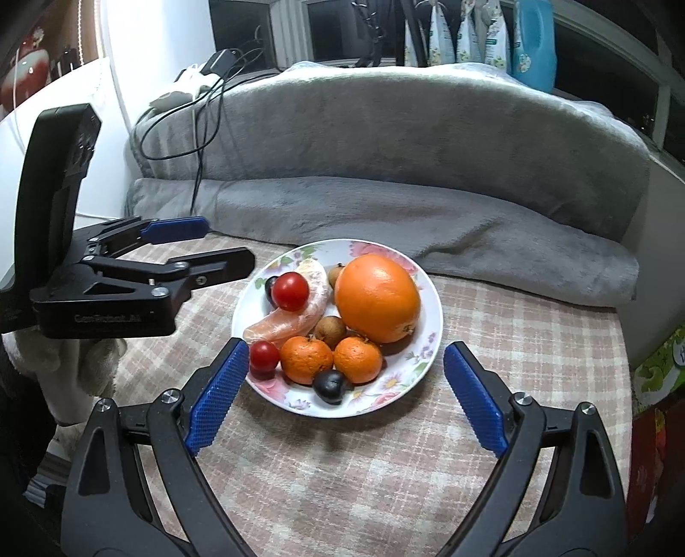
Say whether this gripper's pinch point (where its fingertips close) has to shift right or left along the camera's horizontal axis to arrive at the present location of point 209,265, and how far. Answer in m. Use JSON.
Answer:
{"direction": "left", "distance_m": 0.073}

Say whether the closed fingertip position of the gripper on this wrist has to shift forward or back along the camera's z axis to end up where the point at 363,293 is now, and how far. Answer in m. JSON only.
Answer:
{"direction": "forward", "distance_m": 0.062}

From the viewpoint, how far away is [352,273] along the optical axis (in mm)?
205

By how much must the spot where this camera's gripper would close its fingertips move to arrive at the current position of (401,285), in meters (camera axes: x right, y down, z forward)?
(0.040, -0.026, 0.059)

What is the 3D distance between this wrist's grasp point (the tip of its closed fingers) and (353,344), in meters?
0.06

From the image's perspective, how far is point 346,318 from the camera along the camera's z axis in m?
0.20

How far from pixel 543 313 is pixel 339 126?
0.986 ft

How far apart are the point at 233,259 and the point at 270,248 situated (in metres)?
0.20

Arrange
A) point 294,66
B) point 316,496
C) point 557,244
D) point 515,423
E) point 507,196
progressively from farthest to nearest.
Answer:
point 294,66 → point 507,196 → point 557,244 → point 316,496 → point 515,423

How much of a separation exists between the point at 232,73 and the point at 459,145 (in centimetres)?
34.7

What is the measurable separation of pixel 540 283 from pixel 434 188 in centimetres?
15.5

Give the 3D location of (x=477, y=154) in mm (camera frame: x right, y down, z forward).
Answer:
(133, -117, 223)

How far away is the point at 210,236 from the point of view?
14.57 inches

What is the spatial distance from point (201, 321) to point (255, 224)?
0.14 metres

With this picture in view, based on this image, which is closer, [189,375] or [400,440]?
[400,440]

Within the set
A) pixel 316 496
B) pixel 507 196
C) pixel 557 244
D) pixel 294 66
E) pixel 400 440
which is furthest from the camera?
pixel 294 66

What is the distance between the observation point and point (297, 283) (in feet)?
0.70

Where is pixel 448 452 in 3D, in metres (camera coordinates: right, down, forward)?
(0.078, 0.136, 0.152)

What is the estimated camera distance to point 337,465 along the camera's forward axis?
156 mm

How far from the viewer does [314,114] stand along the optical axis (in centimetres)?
25.3

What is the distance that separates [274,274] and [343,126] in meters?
0.17

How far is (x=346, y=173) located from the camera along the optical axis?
298mm

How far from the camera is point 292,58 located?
2.543 feet

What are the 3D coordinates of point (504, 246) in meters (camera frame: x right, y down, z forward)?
(0.164, -0.025, 0.233)

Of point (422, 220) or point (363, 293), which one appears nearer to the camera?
point (363, 293)

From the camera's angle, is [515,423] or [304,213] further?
[304,213]

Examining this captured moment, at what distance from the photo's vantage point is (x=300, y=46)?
2.455 ft
